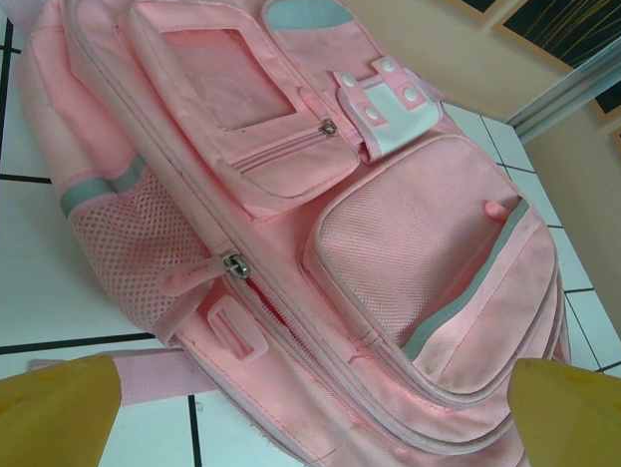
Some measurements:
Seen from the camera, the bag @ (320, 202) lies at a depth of 0.240 meters.
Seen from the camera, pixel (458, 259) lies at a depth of 0.269 meters.
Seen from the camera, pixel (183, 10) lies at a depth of 0.228 meters.
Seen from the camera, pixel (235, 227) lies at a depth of 0.180 meters.
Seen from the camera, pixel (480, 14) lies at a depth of 0.493 meters.
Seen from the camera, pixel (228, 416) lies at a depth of 0.233 meters.
